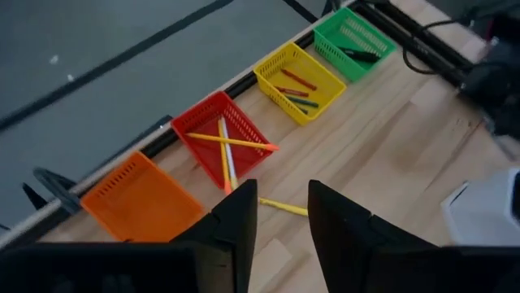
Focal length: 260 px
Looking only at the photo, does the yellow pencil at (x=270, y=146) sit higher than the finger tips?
Yes.
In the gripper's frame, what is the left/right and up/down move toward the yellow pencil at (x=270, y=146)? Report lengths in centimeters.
0.3 cm right, 9.0 cm down.
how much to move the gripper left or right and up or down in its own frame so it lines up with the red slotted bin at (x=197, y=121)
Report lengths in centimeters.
13.0 cm left, 6.4 cm down.
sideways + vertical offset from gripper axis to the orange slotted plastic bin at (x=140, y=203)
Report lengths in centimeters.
21.7 cm left, 18.4 cm down.
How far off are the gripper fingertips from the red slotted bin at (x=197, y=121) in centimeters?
40.6 cm.
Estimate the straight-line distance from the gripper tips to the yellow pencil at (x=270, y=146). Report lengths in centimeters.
32.6 cm.
